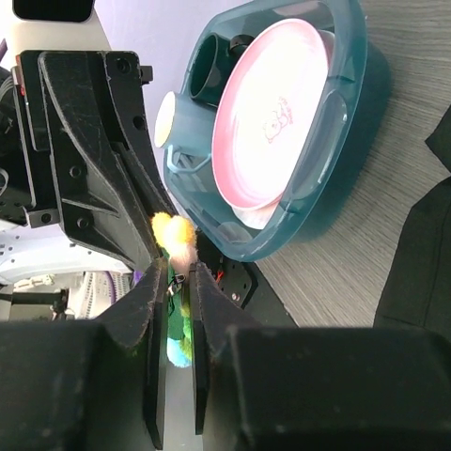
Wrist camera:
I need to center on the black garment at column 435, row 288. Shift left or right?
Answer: right
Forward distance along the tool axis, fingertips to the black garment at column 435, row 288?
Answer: 4.4 cm
